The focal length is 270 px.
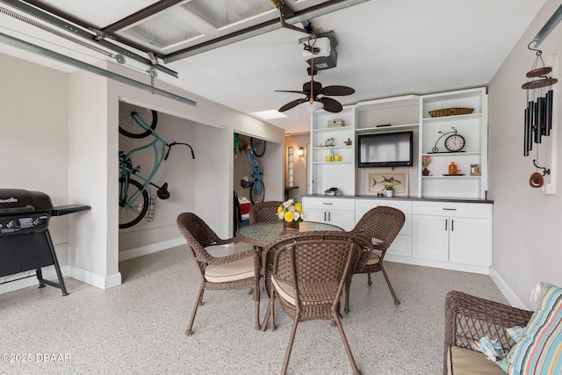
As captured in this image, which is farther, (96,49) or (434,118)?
(434,118)

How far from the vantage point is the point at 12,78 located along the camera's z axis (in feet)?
9.91

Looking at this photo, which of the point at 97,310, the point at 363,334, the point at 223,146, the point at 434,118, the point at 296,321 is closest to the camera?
the point at 296,321

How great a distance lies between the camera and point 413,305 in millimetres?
2713

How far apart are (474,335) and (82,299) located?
3489 millimetres

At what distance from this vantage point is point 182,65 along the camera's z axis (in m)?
3.20

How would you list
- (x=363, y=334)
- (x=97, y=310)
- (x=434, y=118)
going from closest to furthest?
1. (x=363, y=334)
2. (x=97, y=310)
3. (x=434, y=118)

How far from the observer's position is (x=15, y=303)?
2734mm

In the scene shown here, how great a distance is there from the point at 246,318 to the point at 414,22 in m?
3.01

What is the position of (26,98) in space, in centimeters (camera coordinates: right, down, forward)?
(-297, -104, 313)

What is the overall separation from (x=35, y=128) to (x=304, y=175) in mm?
5952

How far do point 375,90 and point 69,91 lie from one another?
13.9 ft

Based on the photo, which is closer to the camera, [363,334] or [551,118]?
[551,118]

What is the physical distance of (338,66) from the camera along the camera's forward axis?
10.6 feet

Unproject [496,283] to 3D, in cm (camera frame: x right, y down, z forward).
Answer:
(262, 116, 325)

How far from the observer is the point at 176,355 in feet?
6.38

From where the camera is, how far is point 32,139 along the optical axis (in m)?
3.19

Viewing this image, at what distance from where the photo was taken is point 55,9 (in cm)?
214

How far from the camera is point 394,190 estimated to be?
15.2 ft

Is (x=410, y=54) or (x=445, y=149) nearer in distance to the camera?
(x=410, y=54)

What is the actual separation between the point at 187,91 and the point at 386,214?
338 cm

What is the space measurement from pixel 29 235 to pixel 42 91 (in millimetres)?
1736

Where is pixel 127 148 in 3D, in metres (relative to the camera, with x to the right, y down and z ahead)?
(-2.46, -0.62, 4.30)
